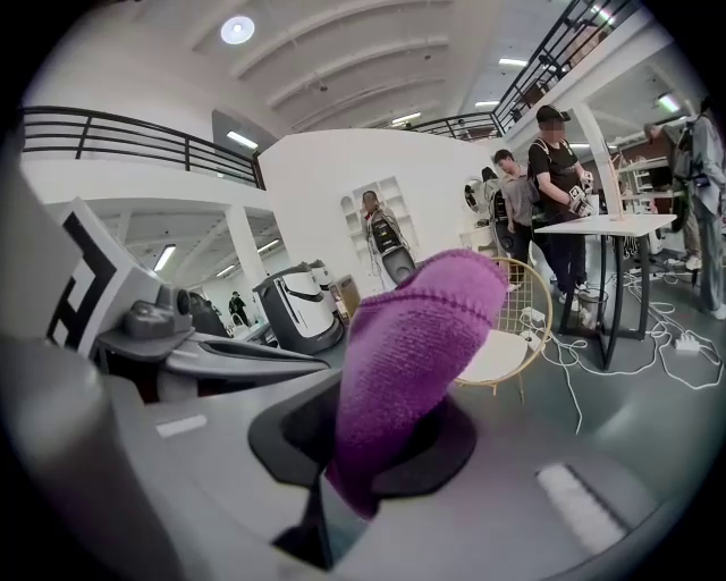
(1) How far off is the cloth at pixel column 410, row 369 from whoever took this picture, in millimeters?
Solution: About 59mm.
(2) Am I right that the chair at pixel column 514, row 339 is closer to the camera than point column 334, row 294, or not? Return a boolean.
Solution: True
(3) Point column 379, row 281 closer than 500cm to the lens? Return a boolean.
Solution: True
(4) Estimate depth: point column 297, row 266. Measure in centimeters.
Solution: About 189.2cm.
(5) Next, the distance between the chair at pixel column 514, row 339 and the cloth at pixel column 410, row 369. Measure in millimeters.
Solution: About 706mm.
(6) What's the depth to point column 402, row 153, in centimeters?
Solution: About 219.9cm.
